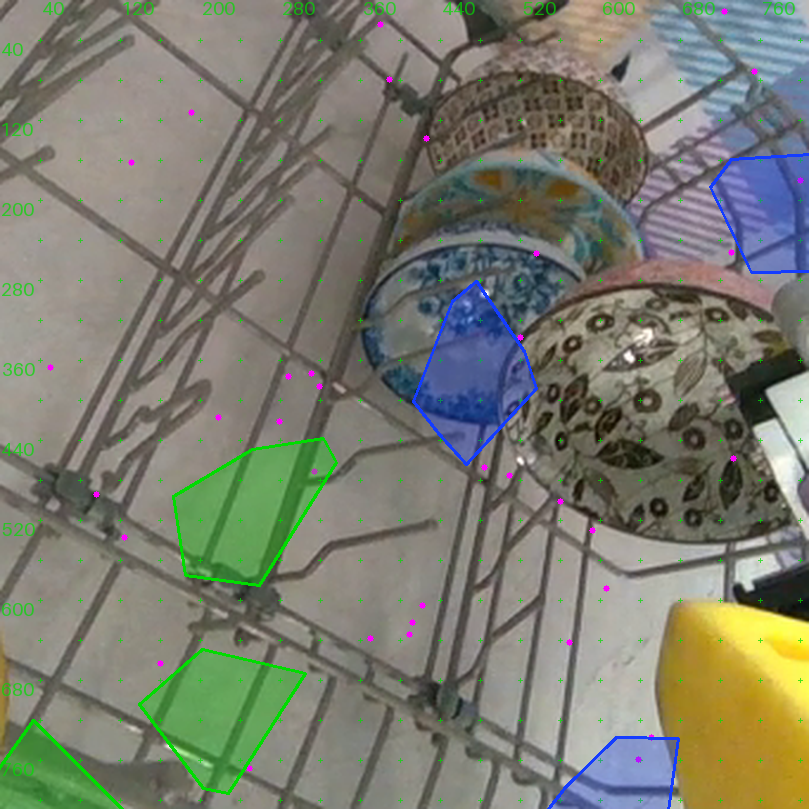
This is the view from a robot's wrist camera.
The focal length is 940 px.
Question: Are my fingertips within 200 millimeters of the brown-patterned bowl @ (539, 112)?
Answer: No

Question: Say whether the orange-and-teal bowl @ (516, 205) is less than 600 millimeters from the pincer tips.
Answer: Yes

